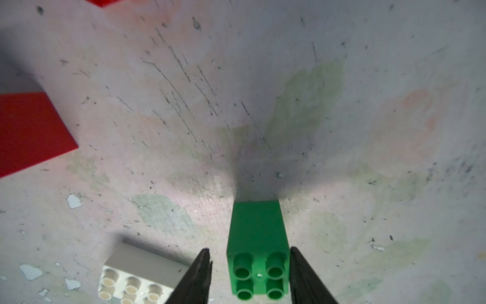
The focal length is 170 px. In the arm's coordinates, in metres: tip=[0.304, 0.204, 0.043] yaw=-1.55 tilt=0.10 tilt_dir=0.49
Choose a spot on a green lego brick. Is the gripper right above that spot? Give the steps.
Green lego brick: pixel (259, 250)
Spot straight below the gripper: (246, 254)
Offset right in the image ≈ 0.006 m
Offset up in the image ≈ 0.013 m
Image right, in the arm's axes = (cos(yaw), sin(yaw)) = (cos(-1.55), sin(-1.55)) = (0.021, -1.000)
Image up, in the arm's axes = (-sin(yaw), cos(yaw)) = (1.000, 0.021)
Move = offset right × image right + offset up × image up = 0.006 × (0.021, -1.000) + 0.013 × (1.000, 0.021) = (0.013, -0.006) m
Goal = tip + move = (0.304, 0.204) + (0.013, -0.006) = (0.317, 0.198) m
Distance to move = √(0.013² + (-0.006)²) = 0.014 m
Lined up (within 0.02 m)? 0.014 < 0.02, so yes
